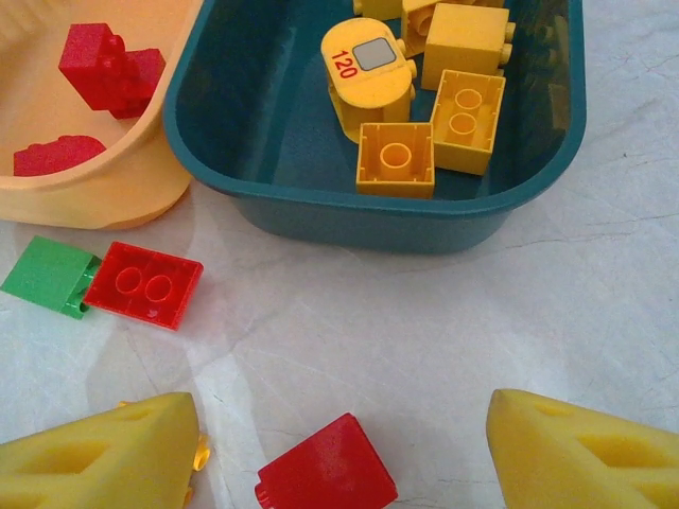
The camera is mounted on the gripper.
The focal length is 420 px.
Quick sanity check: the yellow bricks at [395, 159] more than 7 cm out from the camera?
Yes
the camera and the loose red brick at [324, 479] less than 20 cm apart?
Yes
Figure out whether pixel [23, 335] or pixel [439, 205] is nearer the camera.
Pixel [439, 205]
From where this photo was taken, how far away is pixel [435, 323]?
18.9 cm
